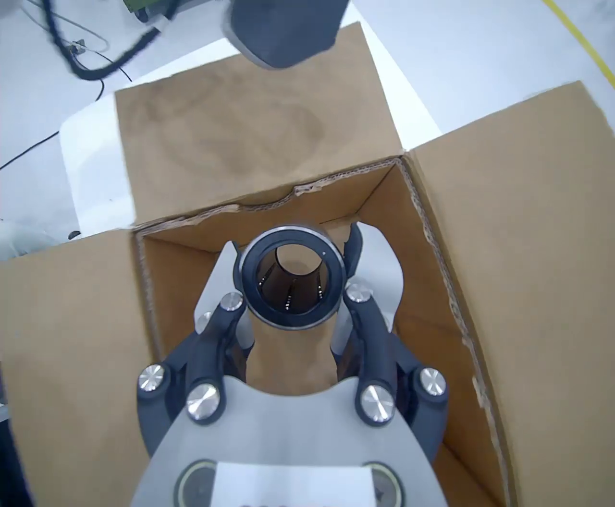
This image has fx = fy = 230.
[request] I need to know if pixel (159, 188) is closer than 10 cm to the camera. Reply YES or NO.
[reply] NO.
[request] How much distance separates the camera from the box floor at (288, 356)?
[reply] 30.8 cm.
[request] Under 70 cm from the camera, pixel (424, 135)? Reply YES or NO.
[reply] YES.
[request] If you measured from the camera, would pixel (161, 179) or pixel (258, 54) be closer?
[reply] Pixel (258, 54).
